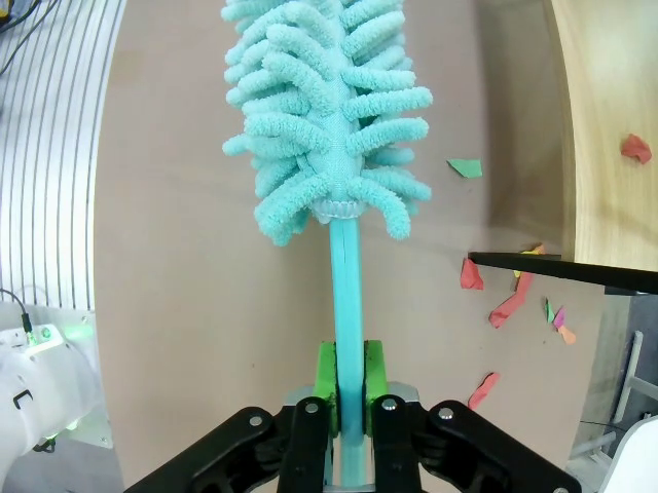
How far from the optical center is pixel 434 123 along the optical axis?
34.9cm

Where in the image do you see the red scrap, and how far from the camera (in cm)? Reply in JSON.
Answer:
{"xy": [634, 148], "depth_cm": 19.5}

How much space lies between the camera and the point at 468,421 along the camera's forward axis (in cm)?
9.3

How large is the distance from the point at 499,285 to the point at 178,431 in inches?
15.08

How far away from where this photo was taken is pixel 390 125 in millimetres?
102

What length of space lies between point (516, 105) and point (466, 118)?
0.071 meters

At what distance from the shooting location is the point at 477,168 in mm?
353

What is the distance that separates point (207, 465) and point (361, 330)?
0.064 meters

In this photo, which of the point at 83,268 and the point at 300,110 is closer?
the point at 300,110

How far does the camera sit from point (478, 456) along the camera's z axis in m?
0.084

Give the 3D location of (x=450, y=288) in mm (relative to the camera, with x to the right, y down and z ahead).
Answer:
(125, 34, 360)

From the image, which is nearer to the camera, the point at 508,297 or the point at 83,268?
the point at 508,297

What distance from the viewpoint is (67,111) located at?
459mm

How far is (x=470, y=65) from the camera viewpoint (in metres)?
0.347

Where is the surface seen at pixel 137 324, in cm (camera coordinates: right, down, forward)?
(-19.8, 7.2, 34.6)

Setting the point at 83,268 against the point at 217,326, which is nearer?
the point at 217,326

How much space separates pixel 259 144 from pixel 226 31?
0.312m

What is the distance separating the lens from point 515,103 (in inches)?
13.89
